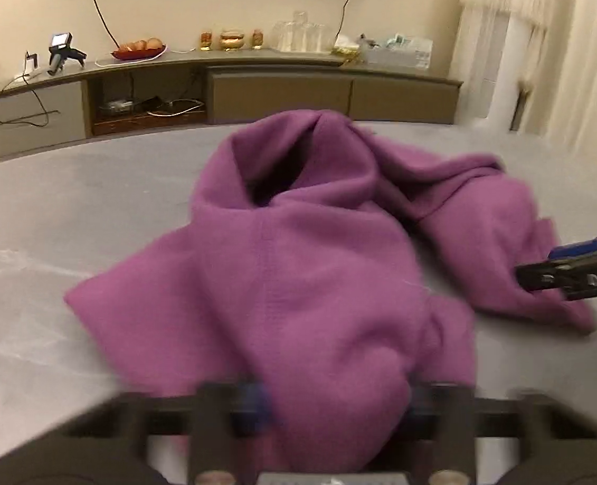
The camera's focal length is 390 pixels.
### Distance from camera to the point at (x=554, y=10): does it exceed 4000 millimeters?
No

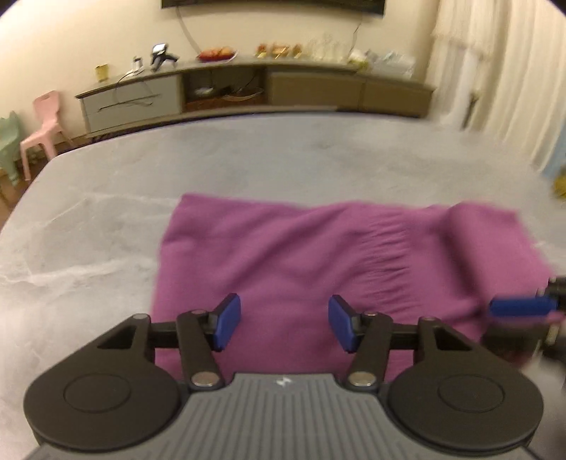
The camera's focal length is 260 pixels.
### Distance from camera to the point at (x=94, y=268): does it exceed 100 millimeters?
Yes

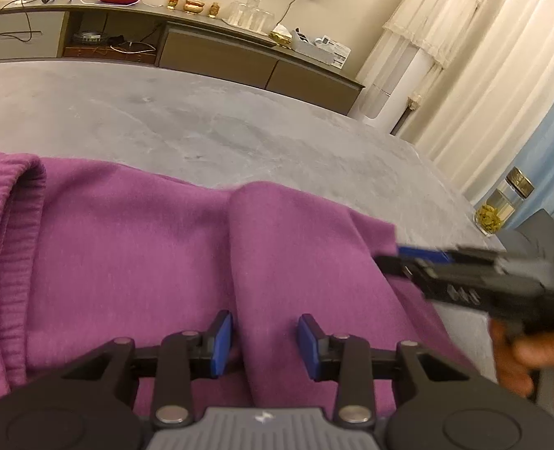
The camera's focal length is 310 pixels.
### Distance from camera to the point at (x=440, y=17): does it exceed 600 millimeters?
Yes

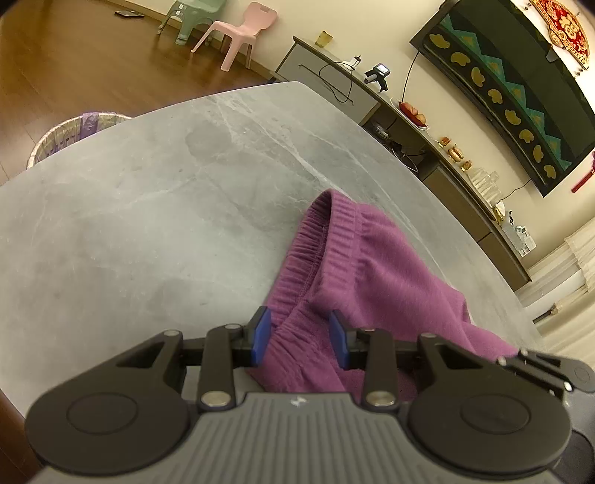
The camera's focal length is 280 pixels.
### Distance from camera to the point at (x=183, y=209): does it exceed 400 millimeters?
No

